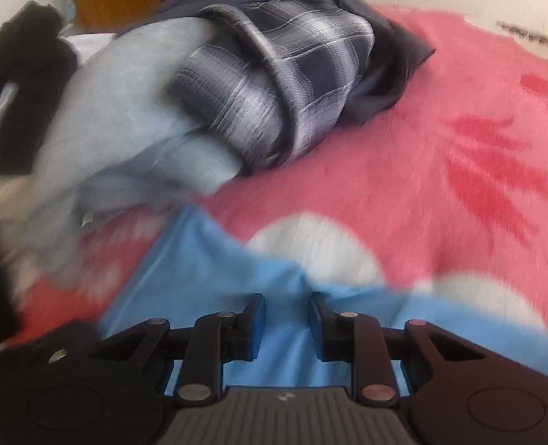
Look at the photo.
### Order point (306, 24) and point (137, 113) by distance to the camera: which is closest?
A: point (306, 24)
B: point (137, 113)
B

### how far away is point (114, 368) from the camera in this shot
Round it.
0.06 meters

### From where this photo was taken, how far away is point (354, 2)?
A: 0.25 meters
B: 0.10 meters
C: 0.16 meters
D: 0.39 meters
A

### Tell me how far into the scene point (107, 129) sits, measured from the camera.
A: 0.05 meters
B: 0.15 meters
C: 0.03 meters
D: 0.08 meters
B

